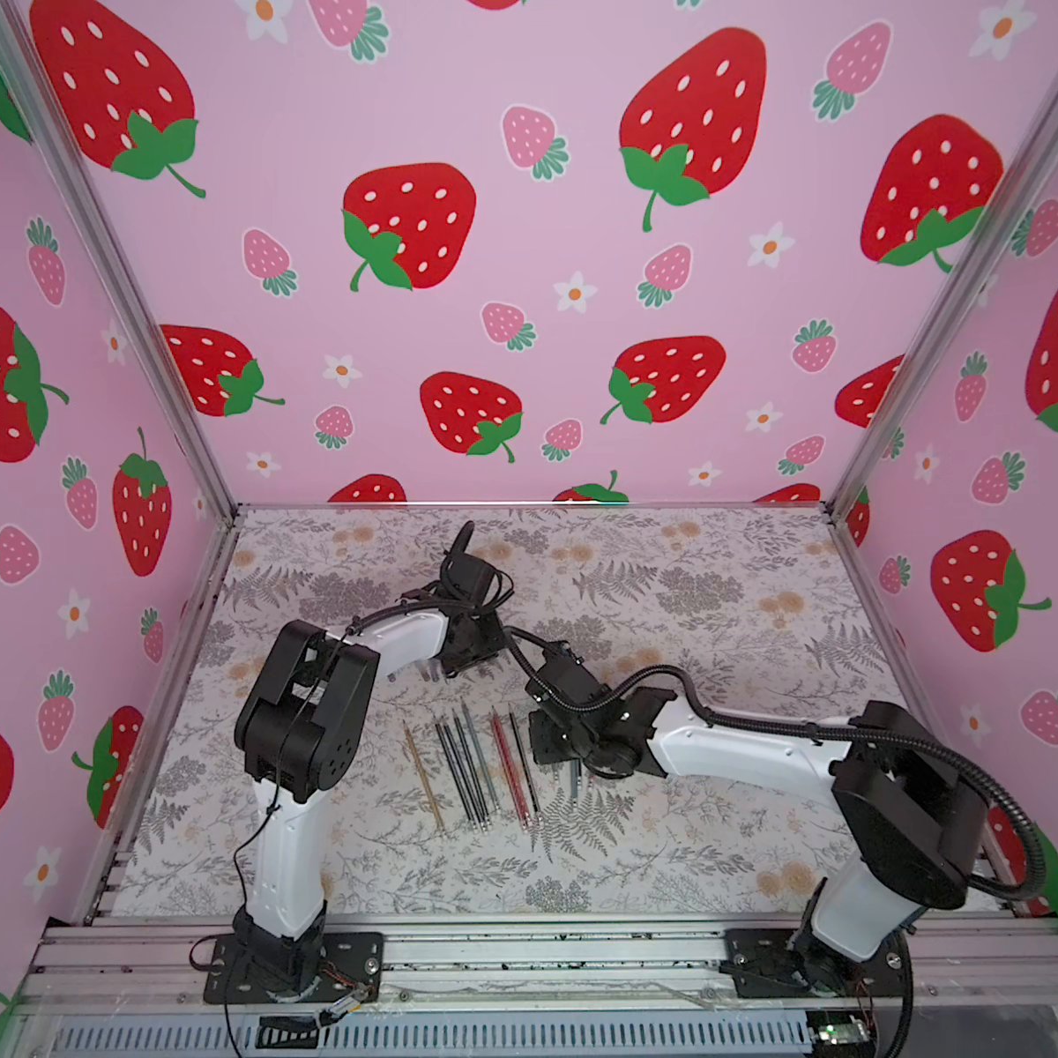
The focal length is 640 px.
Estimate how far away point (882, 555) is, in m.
1.130
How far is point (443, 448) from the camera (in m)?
1.174
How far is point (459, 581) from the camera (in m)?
0.828
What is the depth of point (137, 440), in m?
0.994
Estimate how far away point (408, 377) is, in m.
1.072
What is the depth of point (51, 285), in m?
0.798
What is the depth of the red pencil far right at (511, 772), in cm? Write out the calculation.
Real size: about 17.6 cm
Edges: (494, 711), (528, 833)
Size in the image = sqrt((528 - 494)^2 + (833 - 711)^2) = 127 px
Distance = focal length * real size / size in the image = 640 * 17.6 / 127 = 88.7 cm
